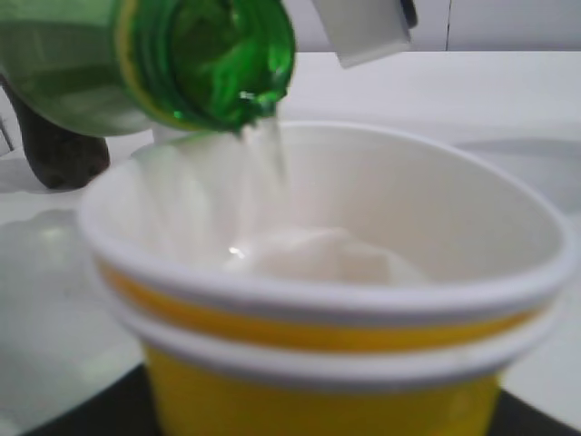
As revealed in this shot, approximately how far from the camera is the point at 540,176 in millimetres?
325

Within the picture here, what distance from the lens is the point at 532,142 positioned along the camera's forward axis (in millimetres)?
372

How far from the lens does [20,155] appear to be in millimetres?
440

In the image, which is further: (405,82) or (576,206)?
(405,82)

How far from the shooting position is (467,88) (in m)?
0.491

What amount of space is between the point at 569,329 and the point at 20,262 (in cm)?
31.0

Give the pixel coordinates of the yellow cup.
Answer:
(318,391)

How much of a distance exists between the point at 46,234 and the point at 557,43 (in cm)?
65.4

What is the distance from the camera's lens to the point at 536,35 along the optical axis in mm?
614

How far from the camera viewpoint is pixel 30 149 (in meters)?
0.349

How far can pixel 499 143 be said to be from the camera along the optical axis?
0.374 m

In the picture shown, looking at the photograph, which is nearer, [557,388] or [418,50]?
[557,388]

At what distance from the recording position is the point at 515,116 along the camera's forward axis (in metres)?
0.418

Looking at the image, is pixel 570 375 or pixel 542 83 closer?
pixel 570 375

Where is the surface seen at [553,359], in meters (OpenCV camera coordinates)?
(0.113, 0.067, 0.193)

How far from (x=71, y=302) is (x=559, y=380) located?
0.241m

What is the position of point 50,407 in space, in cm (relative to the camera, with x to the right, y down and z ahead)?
(-10.3, 8.7, 19.3)

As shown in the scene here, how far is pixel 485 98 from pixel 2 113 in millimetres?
488
